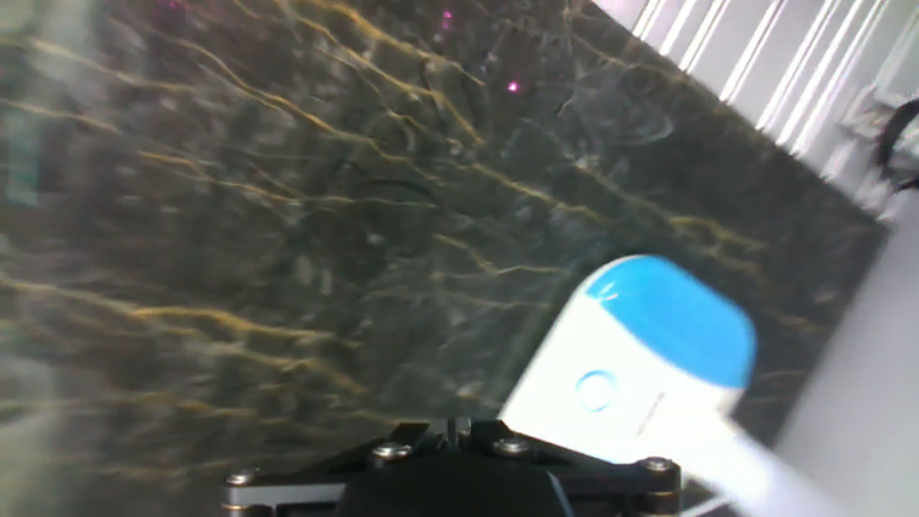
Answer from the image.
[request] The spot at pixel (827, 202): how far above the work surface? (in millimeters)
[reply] About 0 mm
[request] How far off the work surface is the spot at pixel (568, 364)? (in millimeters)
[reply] About 16 mm
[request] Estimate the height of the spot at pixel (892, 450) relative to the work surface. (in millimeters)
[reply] About 47 mm
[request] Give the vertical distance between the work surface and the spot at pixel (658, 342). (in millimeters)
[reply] About 30 mm
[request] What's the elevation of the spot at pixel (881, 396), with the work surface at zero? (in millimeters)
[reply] About 19 mm
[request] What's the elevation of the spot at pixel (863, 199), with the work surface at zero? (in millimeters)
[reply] About 0 mm
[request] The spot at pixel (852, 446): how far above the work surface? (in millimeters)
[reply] About 25 mm
